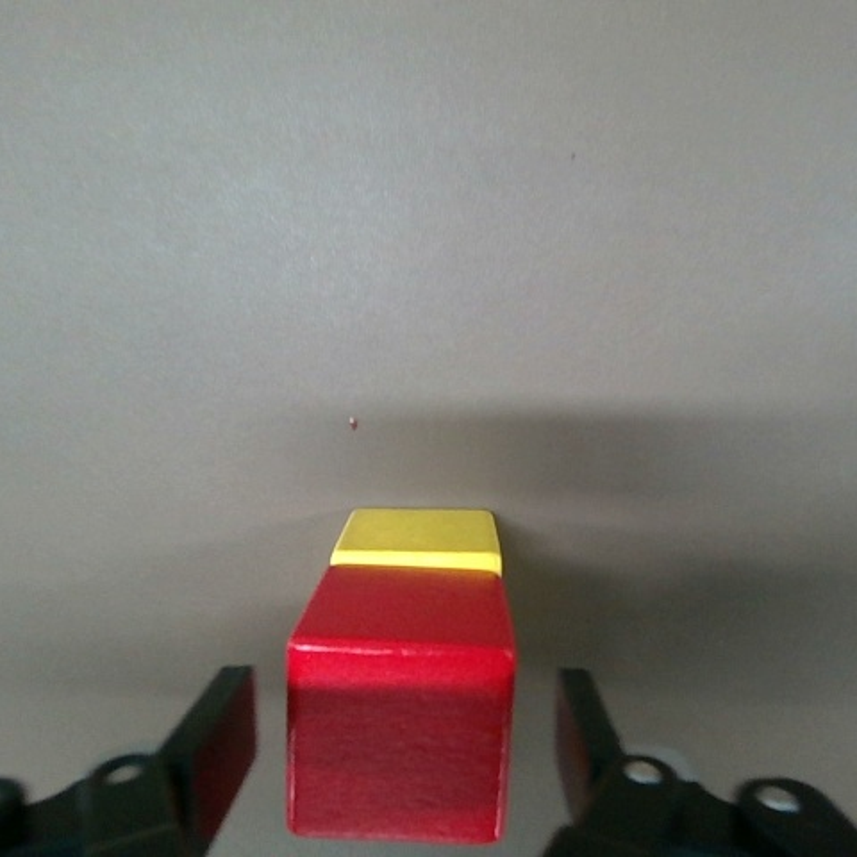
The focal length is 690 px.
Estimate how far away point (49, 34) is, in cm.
21.8
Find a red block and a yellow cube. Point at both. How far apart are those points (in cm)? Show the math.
Red block: at (400, 652), depth ≈ 14.3 cm
Yellow cube: at (456, 540), depth ≈ 21.2 cm
Gap across the image ≈ 1.8 cm
Depth gap = 21.2 − 14.3 = 6.9 cm
Total distance = √(gap across the image² + depth gap²) = √(1.8² + 6.9²) = 7.1 cm
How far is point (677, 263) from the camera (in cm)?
23.2
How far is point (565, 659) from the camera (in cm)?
25.5
